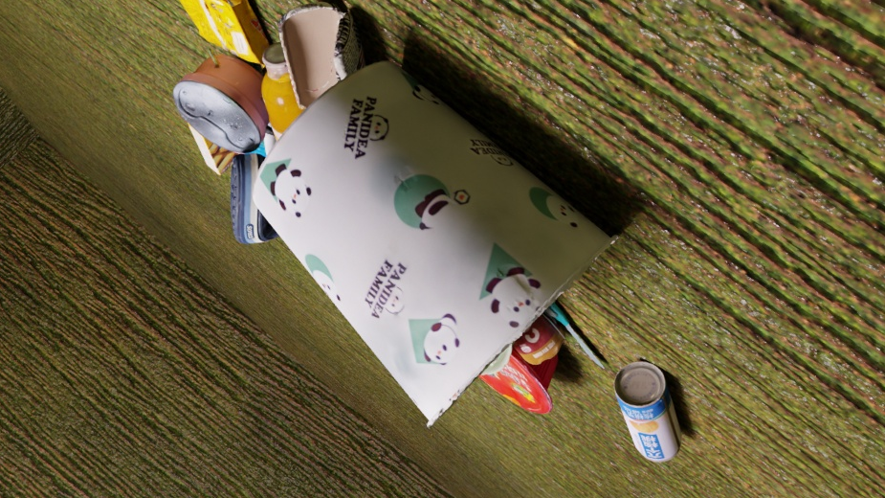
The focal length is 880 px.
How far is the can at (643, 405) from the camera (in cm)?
94.8
